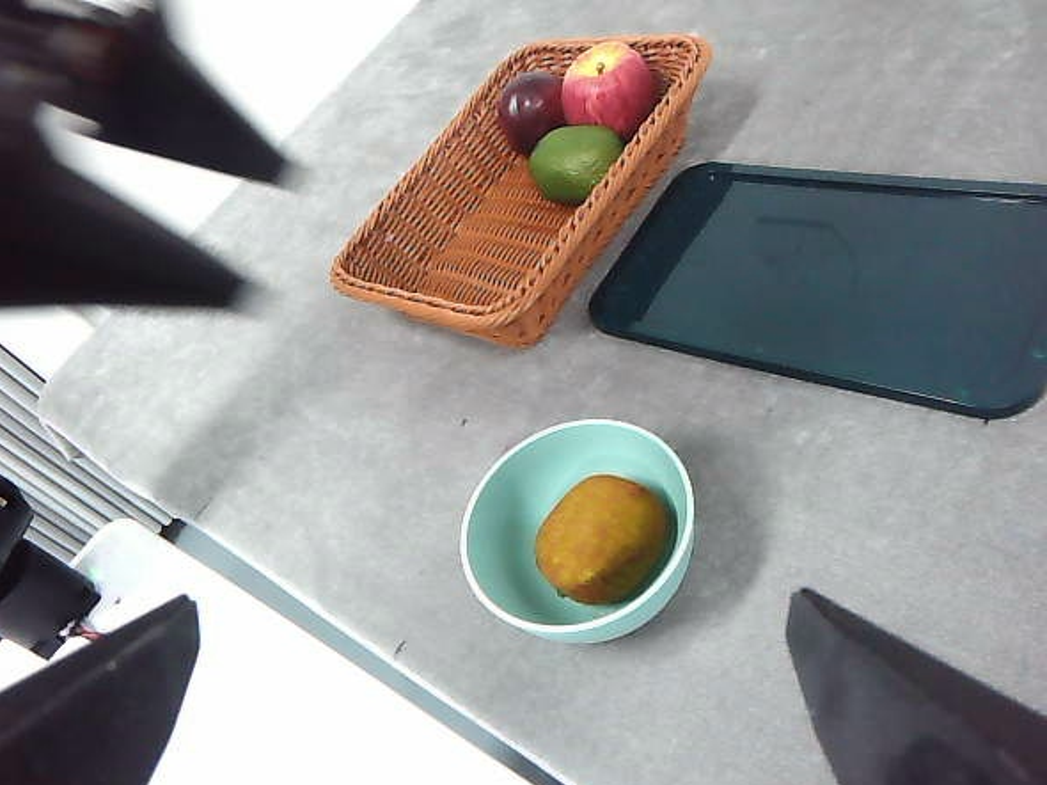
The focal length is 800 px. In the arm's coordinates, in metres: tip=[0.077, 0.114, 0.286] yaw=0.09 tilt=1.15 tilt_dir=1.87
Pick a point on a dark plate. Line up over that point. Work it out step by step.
Dark plate: at (834, 285)
Where the gripper would land: below the image
Gap right in the image ≈ 0.107 m
Gap up in the image ≈ 0.325 m
Image right, in the arm's axes = (cos(yaw), sin(yaw)) = (cos(0.09), sin(0.09)) = (0.996, 0.090)
Image up, in the arm's axes = (-sin(yaw), cos(yaw)) = (-0.090, 0.996)
Move = gap right * image right + gap up * image up = 0.107 * (0.996, 0.090) + 0.325 * (-0.090, 0.996) = (0.077, 0.333) m
New position = tip + move = (0.077, 0.114) + (0.077, 0.333) = (0.154, 0.447) m
Distance to move = sqrt(0.077^2 + 0.333^2) = 0.342 m
Lined up before moving (within 0.02 m)? 0.342 >= 0.02, so no
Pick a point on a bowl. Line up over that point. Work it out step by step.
Bowl: at (497, 565)
Where the gripper would land: below the image
Gap right in the image ≈ -0.102 m
Gap up in the image ≈ 0.165 m
Image right, in the arm's axes = (cos(yaw), sin(yaw)) = (cos(0.09), sin(0.09)) = (0.996, 0.090)
Image up, in the arm's axes = (-sin(yaw), cos(yaw)) = (-0.090, 0.996)
Move = gap right * image right + gap up * image up = -0.102 * (0.996, 0.090) + 0.165 * (-0.090, 0.996) = (-0.116, 0.155) m
New position = tip + move = (0.077, 0.114) + (-0.116, 0.155) = (-0.039, 0.269) m
Distance to move = sqrt((-0.116)^2 + 0.155^2) = 0.194 m
Lined up before moving (within 0.02 m)? 0.194 >= 0.02, so no
